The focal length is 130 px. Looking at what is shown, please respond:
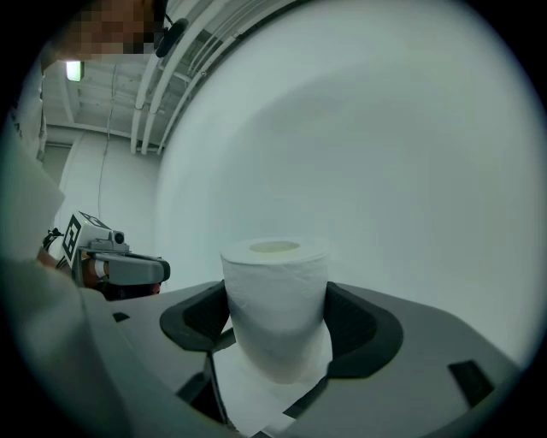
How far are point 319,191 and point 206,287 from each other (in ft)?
0.517

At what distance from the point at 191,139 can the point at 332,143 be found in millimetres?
726

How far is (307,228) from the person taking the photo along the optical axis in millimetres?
168

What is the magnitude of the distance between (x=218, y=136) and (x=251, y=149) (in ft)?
0.675

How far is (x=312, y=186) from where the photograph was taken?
16.7 cm

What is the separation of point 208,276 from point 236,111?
49.0 cm

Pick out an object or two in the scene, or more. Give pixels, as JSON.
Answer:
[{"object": "roll", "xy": [276, 299]}]

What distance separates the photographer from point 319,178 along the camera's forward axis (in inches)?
6.36

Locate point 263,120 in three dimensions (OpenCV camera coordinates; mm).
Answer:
(-24, -210, 234)

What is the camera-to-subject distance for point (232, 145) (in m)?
0.294

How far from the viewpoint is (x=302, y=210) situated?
0.173 metres

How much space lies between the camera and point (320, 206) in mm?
159

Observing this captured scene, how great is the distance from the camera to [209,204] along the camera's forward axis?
13.27 inches

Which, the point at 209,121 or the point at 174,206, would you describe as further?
the point at 174,206

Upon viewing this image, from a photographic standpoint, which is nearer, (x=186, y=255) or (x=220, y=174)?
(x=220, y=174)

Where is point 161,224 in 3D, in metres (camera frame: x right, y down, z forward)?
(-0.913, 0.047, 0.843)

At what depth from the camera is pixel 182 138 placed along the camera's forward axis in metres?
0.704

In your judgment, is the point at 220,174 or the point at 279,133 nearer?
the point at 279,133
